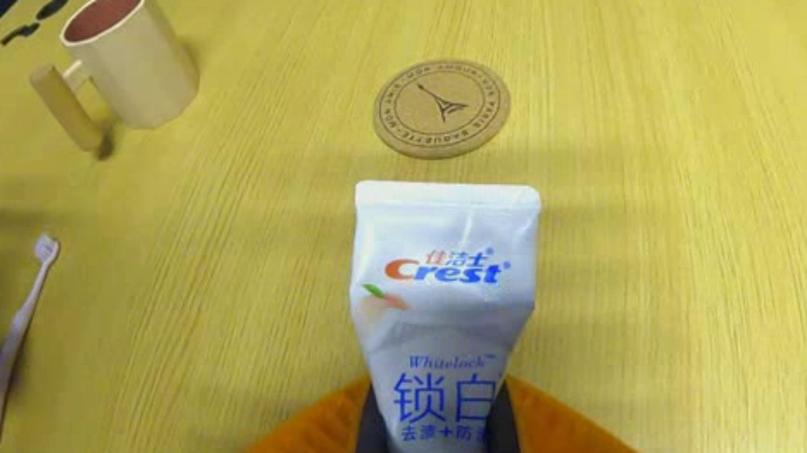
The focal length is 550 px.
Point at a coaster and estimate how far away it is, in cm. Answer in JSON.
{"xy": [440, 107], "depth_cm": 37.3}
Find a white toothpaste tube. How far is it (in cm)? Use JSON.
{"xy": [456, 352], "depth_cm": 11.6}
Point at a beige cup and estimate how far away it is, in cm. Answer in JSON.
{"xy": [119, 38], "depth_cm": 34.7}
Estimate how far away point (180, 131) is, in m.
0.400
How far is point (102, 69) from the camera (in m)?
0.357
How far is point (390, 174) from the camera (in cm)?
34.3
